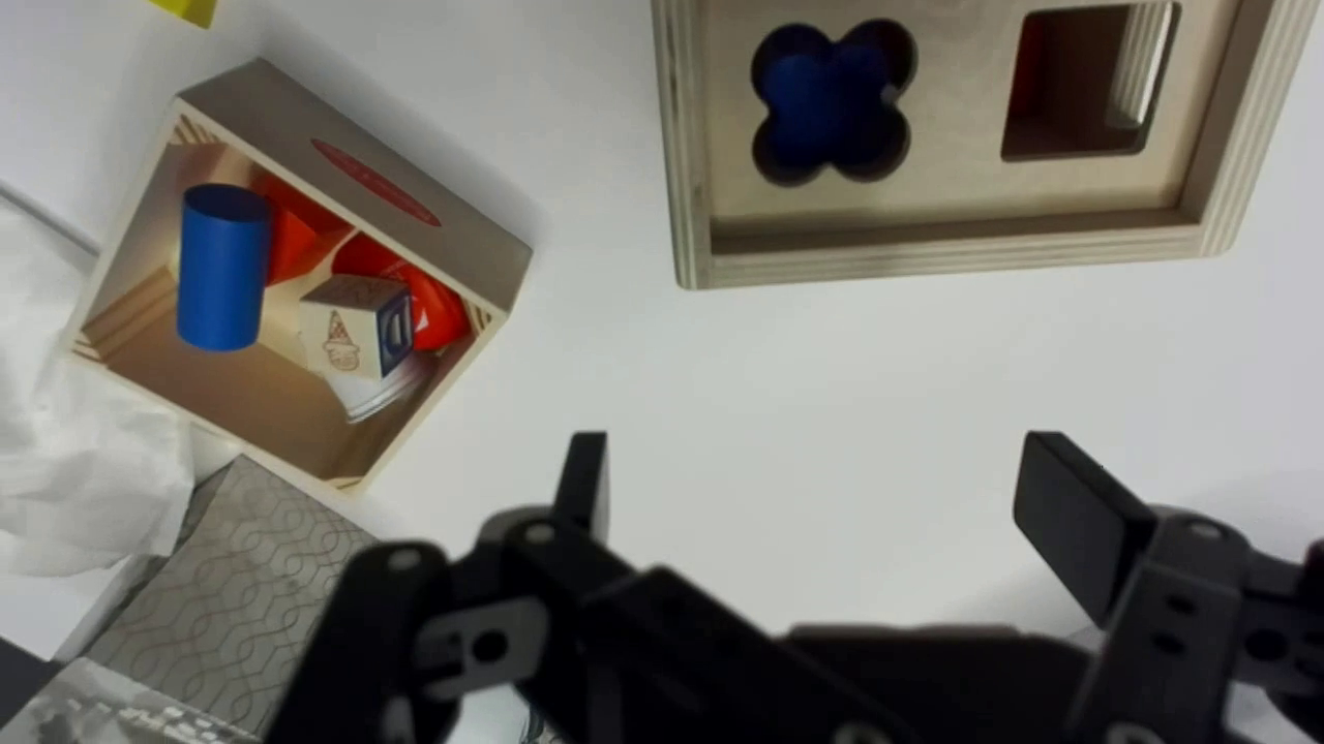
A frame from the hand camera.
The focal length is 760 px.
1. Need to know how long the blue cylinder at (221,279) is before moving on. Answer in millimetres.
Approx. 65 mm
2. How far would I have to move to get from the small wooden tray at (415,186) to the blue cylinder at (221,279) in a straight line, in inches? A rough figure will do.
Approx. 3 in
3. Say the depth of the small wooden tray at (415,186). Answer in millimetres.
Approx. 312 mm
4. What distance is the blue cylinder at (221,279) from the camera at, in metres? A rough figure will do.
Approx. 0.29 m
